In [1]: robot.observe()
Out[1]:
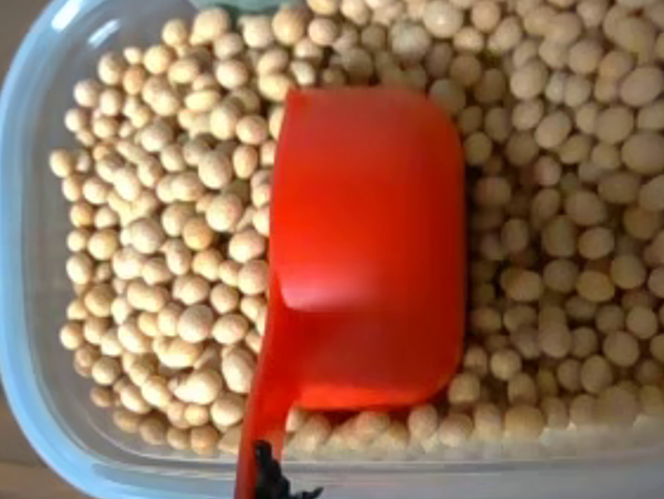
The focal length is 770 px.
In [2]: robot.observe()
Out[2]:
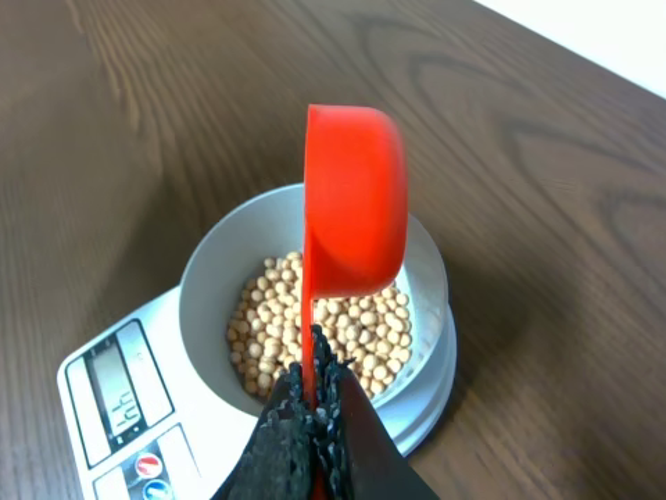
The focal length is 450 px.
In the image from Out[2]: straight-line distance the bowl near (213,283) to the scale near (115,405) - 97mm
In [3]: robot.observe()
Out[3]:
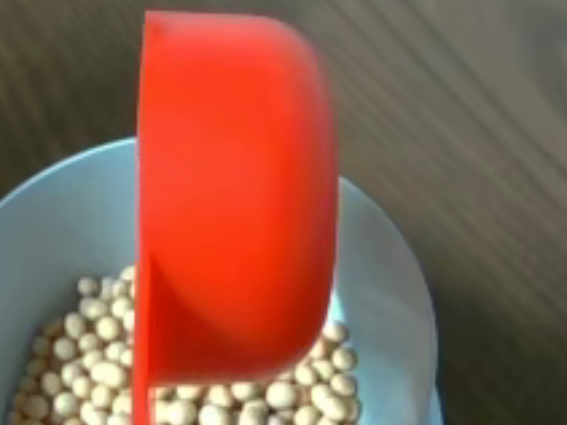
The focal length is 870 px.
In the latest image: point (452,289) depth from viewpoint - 301mm
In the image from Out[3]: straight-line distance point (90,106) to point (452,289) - 160mm
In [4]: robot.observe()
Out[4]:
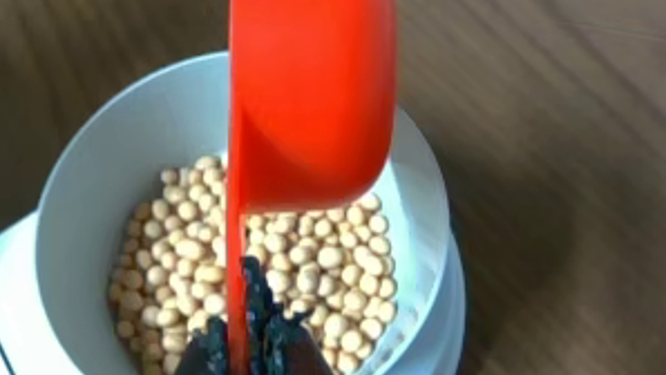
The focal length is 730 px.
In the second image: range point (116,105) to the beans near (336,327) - 348mm
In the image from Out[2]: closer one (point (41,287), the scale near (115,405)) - The scale near (115,405)
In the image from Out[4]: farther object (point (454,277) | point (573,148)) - Point (573,148)
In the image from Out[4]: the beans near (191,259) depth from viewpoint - 230mm
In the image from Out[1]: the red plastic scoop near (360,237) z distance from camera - 130mm
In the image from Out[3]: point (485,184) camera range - 327mm
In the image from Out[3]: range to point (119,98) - 356mm
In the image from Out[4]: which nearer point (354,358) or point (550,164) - Point (354,358)
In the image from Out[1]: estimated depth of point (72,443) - 153mm
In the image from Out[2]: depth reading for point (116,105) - 428mm
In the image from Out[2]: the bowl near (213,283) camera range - 223mm
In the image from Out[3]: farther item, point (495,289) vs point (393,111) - Point (393,111)
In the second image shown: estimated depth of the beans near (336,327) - 219mm
